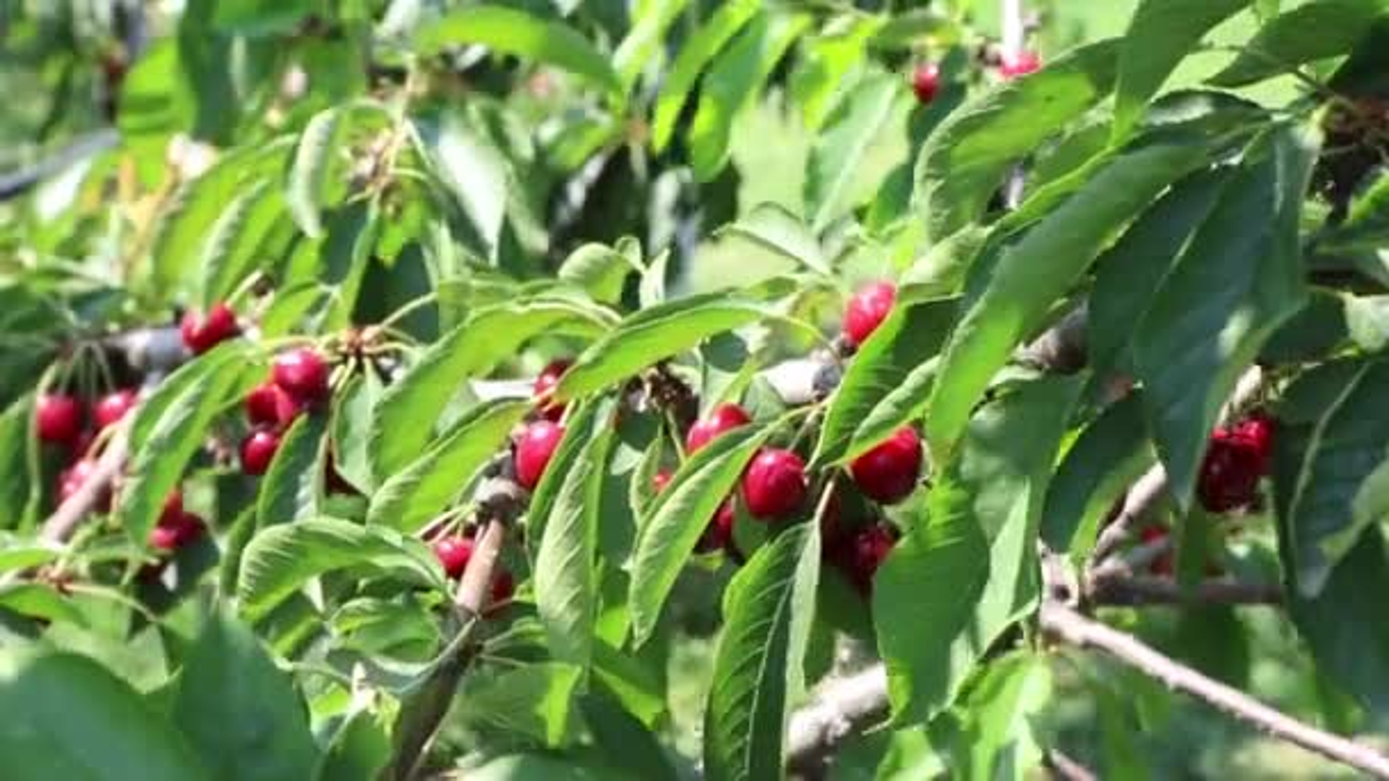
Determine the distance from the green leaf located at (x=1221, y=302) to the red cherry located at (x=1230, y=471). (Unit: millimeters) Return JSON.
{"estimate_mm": 142}
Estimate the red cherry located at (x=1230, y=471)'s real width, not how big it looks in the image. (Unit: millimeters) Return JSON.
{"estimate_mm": 18}
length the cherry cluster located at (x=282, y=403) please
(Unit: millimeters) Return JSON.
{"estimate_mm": 54}
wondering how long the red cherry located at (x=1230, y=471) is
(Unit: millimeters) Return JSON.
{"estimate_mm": 25}
